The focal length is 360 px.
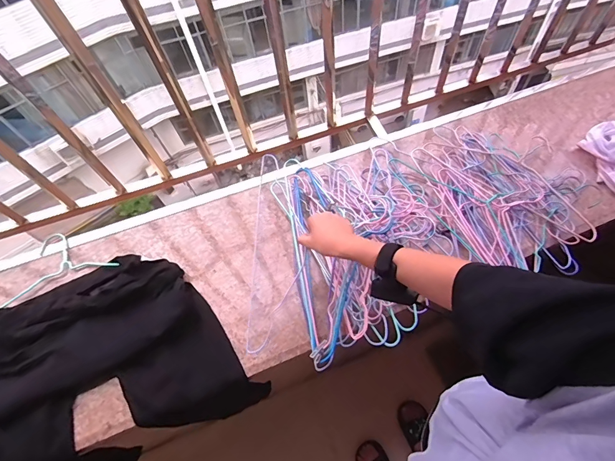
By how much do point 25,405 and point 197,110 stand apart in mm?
656

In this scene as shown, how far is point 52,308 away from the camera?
766mm

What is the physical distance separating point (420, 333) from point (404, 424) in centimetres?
31.1

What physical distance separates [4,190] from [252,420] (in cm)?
103.1

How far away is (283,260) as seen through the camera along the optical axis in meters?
0.801

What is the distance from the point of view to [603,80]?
3.128 ft

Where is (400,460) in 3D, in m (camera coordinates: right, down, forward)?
(0.319, 0.779, 1.201)

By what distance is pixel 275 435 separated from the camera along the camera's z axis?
4.337 ft

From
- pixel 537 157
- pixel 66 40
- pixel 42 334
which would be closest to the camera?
pixel 66 40

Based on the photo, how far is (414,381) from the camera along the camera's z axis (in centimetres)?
127.7

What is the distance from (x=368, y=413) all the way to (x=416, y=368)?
237 millimetres

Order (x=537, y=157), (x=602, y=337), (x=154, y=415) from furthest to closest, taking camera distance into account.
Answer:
(x=537, y=157)
(x=154, y=415)
(x=602, y=337)

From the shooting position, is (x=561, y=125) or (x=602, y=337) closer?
(x=602, y=337)

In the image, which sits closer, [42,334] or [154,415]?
[154,415]

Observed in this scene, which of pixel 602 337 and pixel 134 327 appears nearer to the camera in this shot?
pixel 602 337

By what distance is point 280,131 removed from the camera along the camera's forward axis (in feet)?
3.104

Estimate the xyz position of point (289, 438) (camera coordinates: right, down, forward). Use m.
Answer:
(-0.060, 0.742, 1.305)

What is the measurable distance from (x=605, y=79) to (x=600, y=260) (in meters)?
0.552

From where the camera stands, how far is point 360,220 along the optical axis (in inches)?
29.44

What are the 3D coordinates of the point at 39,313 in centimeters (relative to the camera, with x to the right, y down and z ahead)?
(-51.8, 16.3, 76.4)

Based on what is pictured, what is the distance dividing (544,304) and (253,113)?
783 mm

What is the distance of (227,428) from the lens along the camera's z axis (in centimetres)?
135.7

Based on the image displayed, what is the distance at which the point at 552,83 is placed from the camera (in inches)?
37.47
